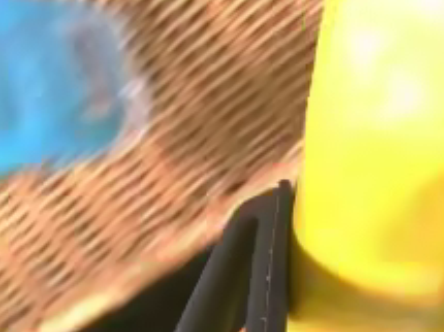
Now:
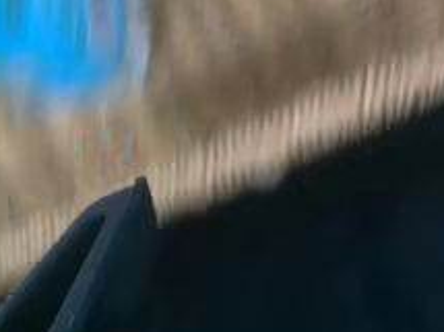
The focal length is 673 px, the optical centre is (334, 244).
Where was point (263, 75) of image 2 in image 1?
[263, 99]
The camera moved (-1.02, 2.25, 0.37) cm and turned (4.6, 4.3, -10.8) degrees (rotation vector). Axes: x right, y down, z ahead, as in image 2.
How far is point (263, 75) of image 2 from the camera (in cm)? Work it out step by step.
In image 1: (263, 99)
Lens distortion: small
Without the rotation = (263, 99) rotated by (-4.6, -4.3, 10.8) degrees = (237, 138)
Parallax in y = 138 − 75 = 63 px
Pixels from centre = 138 − 244 = -106 px
Depth = (focal length × move down − pixels from centre × move ahead) ÷ parallax = (673 × 2.25 − (-106) × 0.37) ÷ 63 = (1514.25 − (-39.22)) ÷ 63 = 1553.47 ÷ 63 = 24.7 cm
